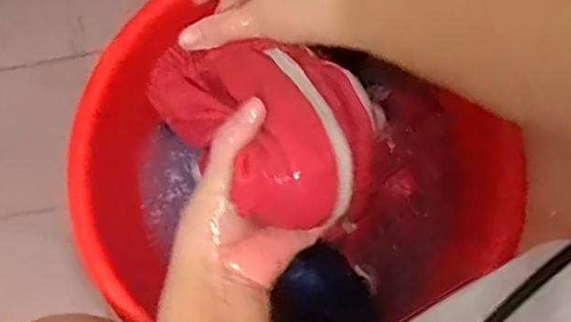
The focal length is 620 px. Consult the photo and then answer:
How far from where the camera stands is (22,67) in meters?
0.855

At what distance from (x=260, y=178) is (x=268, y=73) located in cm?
7.4

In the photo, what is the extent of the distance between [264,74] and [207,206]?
0.292 ft

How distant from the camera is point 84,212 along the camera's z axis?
468 millimetres

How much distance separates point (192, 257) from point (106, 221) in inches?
5.52

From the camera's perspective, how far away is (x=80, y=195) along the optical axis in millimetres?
471

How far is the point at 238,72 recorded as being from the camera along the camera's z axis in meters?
0.390

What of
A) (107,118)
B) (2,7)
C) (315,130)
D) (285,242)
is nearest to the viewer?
(315,130)

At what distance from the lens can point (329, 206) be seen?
1.184 ft

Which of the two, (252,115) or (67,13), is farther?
(67,13)

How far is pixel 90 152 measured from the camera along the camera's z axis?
1.565 feet

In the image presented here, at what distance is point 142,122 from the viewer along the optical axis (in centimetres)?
50.2

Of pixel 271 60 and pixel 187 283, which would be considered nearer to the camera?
pixel 187 283

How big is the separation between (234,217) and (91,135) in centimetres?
17.0

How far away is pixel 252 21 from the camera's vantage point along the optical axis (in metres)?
0.408

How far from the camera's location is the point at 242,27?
0.410 meters

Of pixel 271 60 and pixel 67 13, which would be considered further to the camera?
pixel 67 13

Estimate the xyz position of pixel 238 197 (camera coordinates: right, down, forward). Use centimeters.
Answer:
(-2.7, 2.1, 35.3)

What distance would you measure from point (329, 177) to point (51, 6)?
652 mm

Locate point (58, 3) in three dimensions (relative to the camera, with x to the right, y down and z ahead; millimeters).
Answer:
(-314, -218, 858)

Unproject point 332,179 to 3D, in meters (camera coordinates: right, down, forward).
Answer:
(0.027, 0.011, 0.355)

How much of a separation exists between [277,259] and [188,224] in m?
0.059

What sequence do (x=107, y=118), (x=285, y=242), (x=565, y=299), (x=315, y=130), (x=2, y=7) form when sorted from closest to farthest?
(x=565, y=299), (x=315, y=130), (x=285, y=242), (x=107, y=118), (x=2, y=7)
